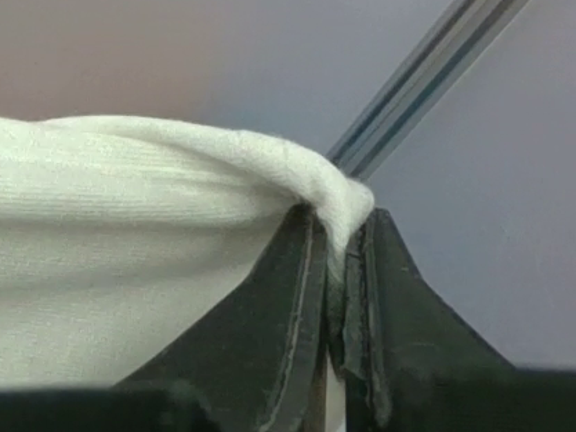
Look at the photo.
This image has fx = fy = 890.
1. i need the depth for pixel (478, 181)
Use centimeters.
62.0 cm
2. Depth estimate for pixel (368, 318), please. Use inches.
3.8 in
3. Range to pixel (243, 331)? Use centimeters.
9.3 cm
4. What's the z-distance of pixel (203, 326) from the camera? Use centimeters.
9.5 cm
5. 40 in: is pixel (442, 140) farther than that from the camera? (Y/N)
N
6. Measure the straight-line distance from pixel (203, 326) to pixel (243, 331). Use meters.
0.005 m
